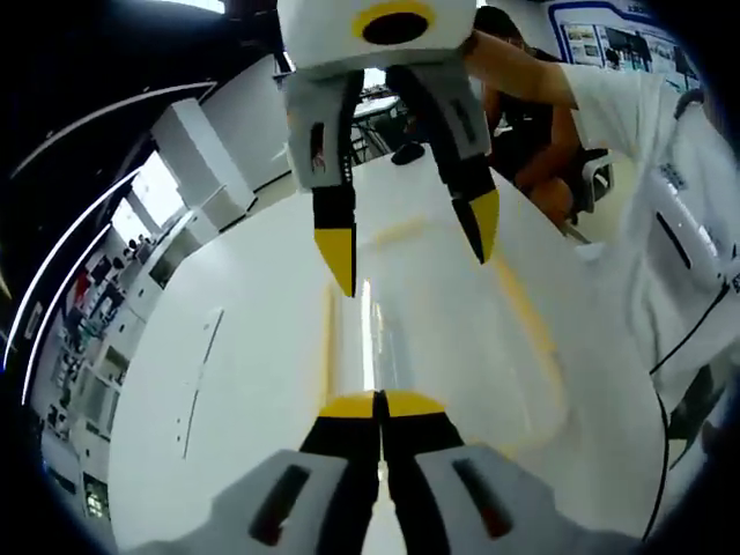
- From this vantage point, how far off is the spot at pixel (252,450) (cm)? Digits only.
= 18.5
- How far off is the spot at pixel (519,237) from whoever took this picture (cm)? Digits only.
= 25.0
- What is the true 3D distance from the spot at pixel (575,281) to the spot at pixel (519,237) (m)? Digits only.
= 0.089
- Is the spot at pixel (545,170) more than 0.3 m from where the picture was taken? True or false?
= True
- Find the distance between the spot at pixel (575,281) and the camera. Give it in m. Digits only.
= 0.184
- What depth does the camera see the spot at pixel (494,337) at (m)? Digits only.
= 0.189
